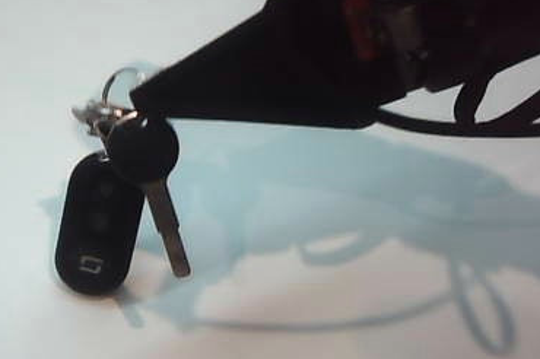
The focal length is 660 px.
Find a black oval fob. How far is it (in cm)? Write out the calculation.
Location: (104, 205)
Edges: (61, 218), (136, 231)
Apparent size = √((136 − 61)² + (231 − 218)²) = 76 px
True size ≈ 3.4 cm
Distance from the camera = focal length × true size ÷ apparent size = 660 × 3.4 ÷ 76 = 29.5 cm
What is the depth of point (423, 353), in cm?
32.6
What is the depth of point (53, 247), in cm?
32.8
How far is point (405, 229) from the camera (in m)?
0.366
